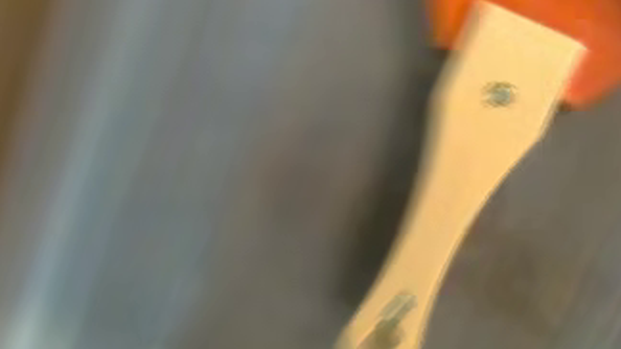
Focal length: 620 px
**Question:** Estimate the distance from the camera to point (x=328, y=200).
**Answer:** About 24.0 cm

**Question:** Depth reading at point (x=273, y=83)?
**Answer:** About 24.1 cm

**Question:** Does the camera see point (x=531, y=140) from a shorter distance than point (x=106, y=282)? Reply YES or NO.
**Answer:** YES

